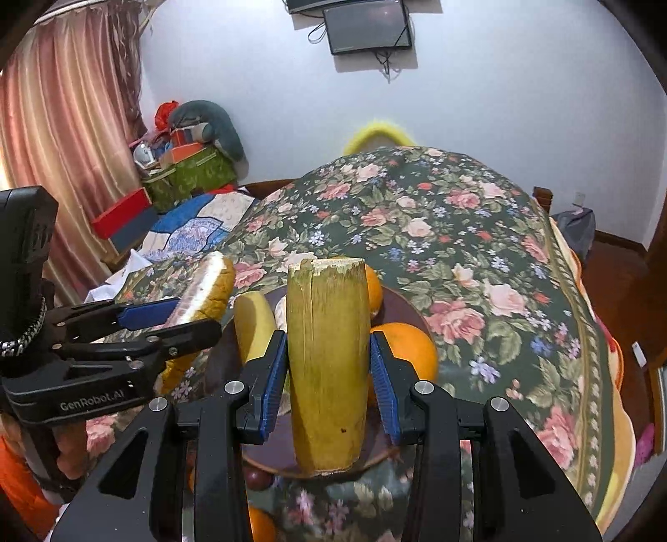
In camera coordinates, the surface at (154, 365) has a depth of 9.5 cm.
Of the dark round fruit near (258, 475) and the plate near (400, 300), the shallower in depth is the dark round fruit.
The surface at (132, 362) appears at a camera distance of 8.3 cm.
